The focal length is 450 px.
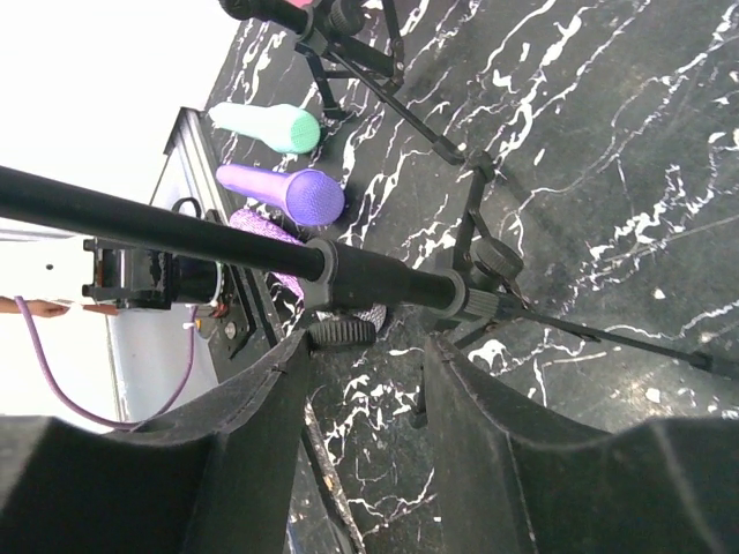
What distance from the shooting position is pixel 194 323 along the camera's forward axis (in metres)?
0.631

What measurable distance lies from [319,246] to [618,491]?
0.123 meters

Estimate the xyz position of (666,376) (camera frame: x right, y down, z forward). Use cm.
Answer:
(14.2, 4.6, 21.4)

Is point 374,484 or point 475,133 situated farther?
point 374,484

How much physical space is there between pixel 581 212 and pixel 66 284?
45.8 cm

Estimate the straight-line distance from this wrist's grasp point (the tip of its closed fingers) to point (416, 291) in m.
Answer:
0.037

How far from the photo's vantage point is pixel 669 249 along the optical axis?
0.216 metres

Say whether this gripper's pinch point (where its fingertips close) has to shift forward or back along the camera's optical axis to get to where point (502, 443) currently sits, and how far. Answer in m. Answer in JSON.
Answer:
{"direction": "back", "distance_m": 0.088}

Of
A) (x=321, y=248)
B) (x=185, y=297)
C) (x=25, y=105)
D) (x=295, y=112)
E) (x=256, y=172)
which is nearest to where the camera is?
(x=321, y=248)

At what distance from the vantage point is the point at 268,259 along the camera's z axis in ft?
0.441

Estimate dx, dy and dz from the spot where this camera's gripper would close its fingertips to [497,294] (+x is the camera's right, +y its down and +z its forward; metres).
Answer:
(0.057, -0.014, 0.049)

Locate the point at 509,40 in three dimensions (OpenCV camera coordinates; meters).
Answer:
(0.089, -0.154, 0.287)

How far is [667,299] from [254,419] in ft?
0.702

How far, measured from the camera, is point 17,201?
0.311ft

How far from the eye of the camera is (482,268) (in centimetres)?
19.5

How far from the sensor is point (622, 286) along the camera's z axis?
0.231 metres

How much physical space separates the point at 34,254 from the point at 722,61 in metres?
0.537

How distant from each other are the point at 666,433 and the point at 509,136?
27.9 cm

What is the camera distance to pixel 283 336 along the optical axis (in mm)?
464

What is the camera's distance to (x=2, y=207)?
0.094m

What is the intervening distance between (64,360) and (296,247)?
3.419 feet

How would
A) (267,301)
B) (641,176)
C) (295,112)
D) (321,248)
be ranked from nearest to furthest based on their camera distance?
(321,248), (641,176), (295,112), (267,301)

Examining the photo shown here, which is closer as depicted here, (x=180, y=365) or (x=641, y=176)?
(x=641, y=176)

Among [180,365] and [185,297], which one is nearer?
[185,297]

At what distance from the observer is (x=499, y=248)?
19.3 cm

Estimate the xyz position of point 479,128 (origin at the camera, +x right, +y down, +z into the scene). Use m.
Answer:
(0.073, -0.102, 0.301)

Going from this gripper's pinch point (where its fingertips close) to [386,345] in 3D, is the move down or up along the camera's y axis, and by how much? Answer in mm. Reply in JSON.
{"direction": "down", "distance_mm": 30}
